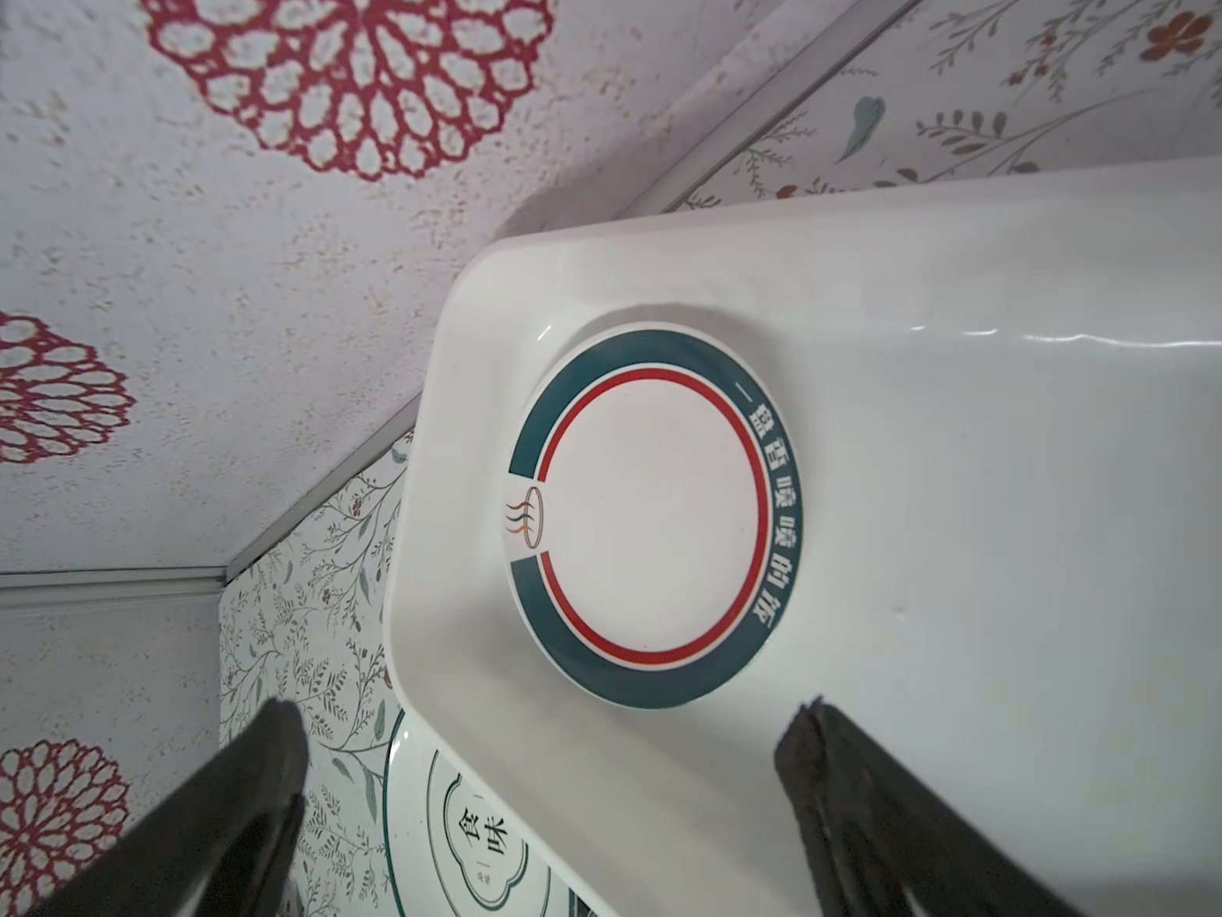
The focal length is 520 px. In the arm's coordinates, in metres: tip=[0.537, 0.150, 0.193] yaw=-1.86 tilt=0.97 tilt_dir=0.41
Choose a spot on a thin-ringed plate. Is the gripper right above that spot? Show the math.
Thin-ringed plate: at (651, 481)
Going straight down, the gripper lands at: (834, 646)
Error right in the image ≈ -0.081 m
Error up in the image ≈ 0.071 m
Image right, in the arm's axes = (cos(yaw), sin(yaw)) = (cos(-1.86), sin(-1.86)) = (-0.285, -0.958)
Image up, in the arm's axes = (-sin(yaw), cos(yaw)) = (0.958, -0.285)
Move = error right × image right + error up × image up = -0.081 × (-0.285, -0.958) + 0.071 × (0.958, -0.285) = (0.091, 0.057) m
New position = tip + move = (0.537, 0.150) + (0.091, 0.057) = (0.628, 0.207) m
Length of the move = √(0.091² + 0.057²) = 0.107 m
Lined up (within 0.02 m)? 0.107 ≥ 0.02, so no
